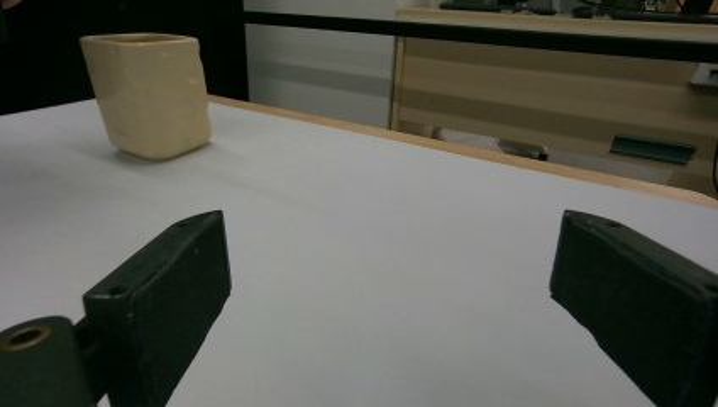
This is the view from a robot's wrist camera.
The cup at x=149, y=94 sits 33.2 centimeters from the camera.
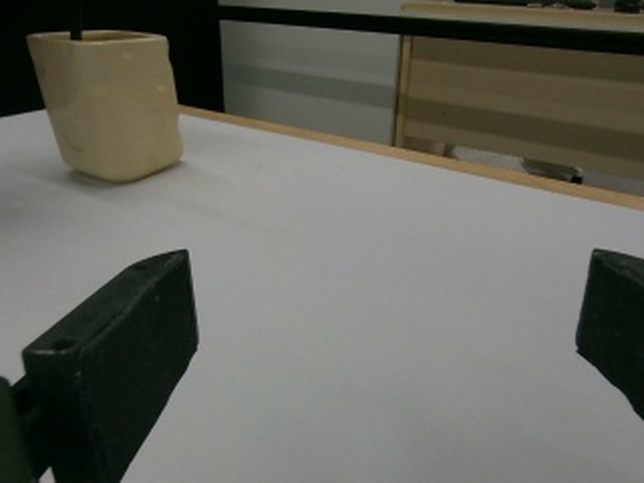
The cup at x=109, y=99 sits 32.9 centimeters from the camera.
